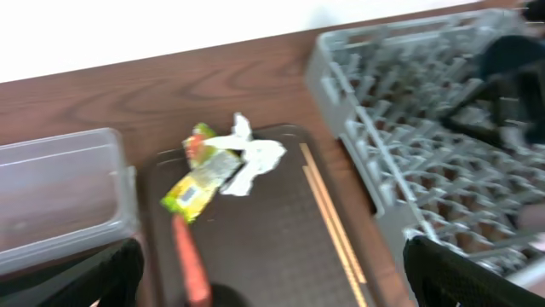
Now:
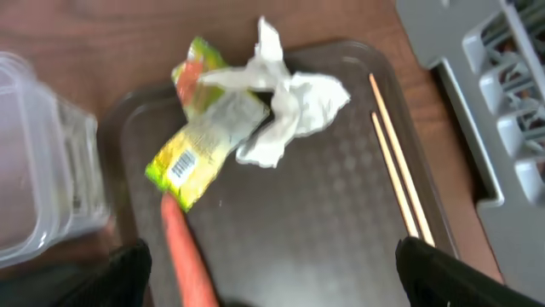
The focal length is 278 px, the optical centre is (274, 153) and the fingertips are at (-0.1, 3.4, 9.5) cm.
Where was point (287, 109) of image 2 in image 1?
[252, 160]
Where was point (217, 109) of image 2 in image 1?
[211, 162]
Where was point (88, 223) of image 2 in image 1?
[130, 227]
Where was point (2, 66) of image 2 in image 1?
[105, 133]
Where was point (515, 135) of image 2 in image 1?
[377, 169]
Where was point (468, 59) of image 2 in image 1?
[349, 132]
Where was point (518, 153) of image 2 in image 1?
[380, 179]
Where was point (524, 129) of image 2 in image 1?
[380, 166]
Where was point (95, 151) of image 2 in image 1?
[134, 186]
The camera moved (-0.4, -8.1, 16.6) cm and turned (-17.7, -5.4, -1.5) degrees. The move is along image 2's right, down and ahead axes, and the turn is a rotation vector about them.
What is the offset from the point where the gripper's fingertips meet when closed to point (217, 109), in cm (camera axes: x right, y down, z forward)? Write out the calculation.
Same point in image 1: (211, 162)
Lens distortion: small
Without the rotation = (211, 162) rotated by (17.7, 5.4, 1.5) degrees = (237, 73)
Parallax in y = 73 - 109 = -36 px
Pixels from centre = 73 - 153 = -80 px
Depth = (focal length * move down - pixels from centre * move ahead) / parallax = (278 * (-8.1) - (-80) * 16.6) / (-36) = (-2251.8 - (-1328)) / (-36) = -923.8 / (-36) = 25.7 cm
Right of the camera = (x - centre x) * depth / focal length = (217 - 274) * 25.7 / 278 = -5.3 cm
Down from the camera = (y - centre y) * depth / focal length = (109 - 153) * 25.7 / 278 = -4.1 cm
Offset = (right, down, depth) - fingertips = (-5.3, -4.1, 25.7) - (-0.1, 3.4, 9.5) = (-5.2, -7.5, 16.2) cm
Would the fingertips close on that exact spot? no
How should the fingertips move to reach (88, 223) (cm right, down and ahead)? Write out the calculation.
Same point in image 1: (130, 227)
Lens distortion: small
Without the rotation = (130, 227) rotated by (17.7, 5.4, 1.5) degrees = (165, 135)
Parallax in y = 135 - 223 = -88 px
Pixels from centre = 135 - 153 = -18 px
Depth = (focal length * move down - pixels from centre * move ahead) / parallax = (278 * (-8.1) - (-18) * 16.6) / (-88) = (-2251.8 - (-298.8)) / (-88) = -1953 / (-88) = 22.2 cm
Right of the camera: about -15.1 cm
Down from the camera: about 5.7 cm
Offset = (right, down, depth) - fingertips = (-15.1, 5.7, 22.2) - (-0.1, 3.4, 9.5) = (-15.0, 2.3, 12.7) cm
Would the fingertips close on that exact spot? no
